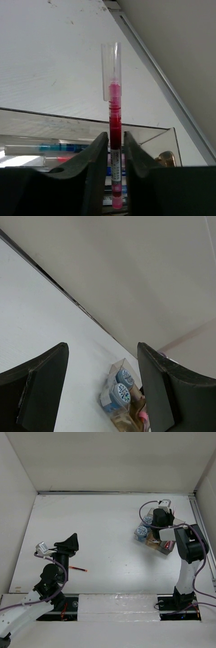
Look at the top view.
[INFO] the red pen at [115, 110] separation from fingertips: 2.7 centimeters
